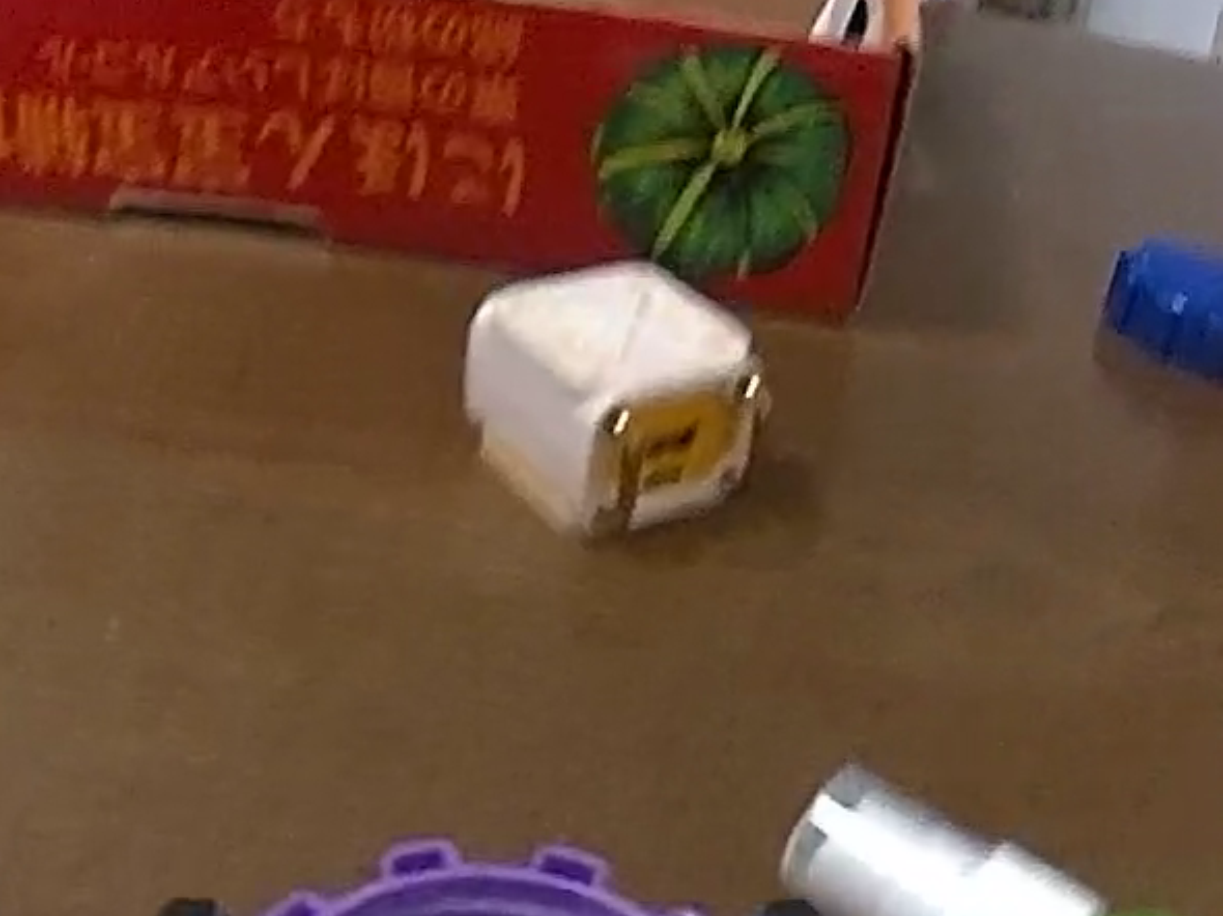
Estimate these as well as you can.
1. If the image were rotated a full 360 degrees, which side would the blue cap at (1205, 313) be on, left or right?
Right
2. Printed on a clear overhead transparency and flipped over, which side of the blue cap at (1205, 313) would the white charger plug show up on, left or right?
Right
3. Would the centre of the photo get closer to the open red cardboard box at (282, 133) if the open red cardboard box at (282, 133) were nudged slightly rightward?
Yes
